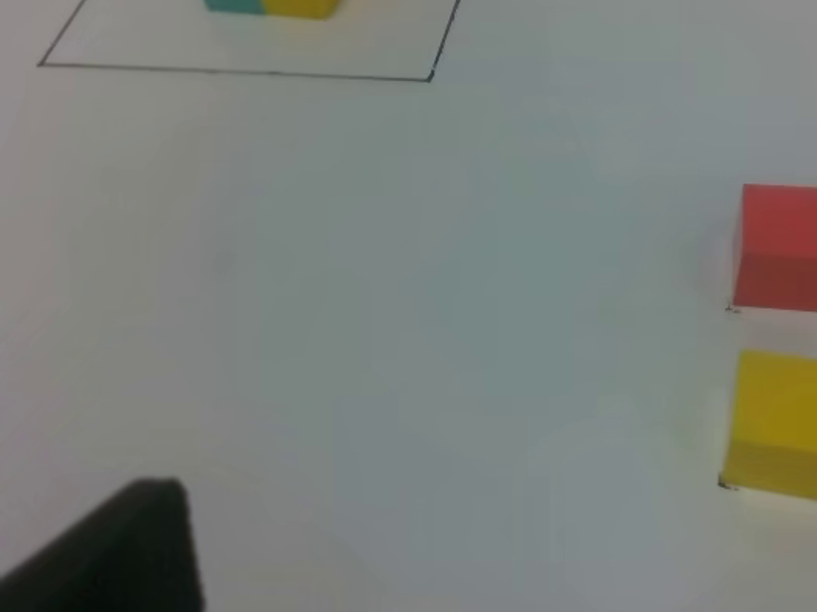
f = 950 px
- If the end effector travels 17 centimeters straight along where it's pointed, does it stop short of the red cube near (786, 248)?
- yep
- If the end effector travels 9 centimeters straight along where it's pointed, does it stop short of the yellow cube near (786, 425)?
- yep
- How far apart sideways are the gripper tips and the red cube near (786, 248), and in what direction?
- right by 5.0 inches
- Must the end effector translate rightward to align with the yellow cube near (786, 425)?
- yep
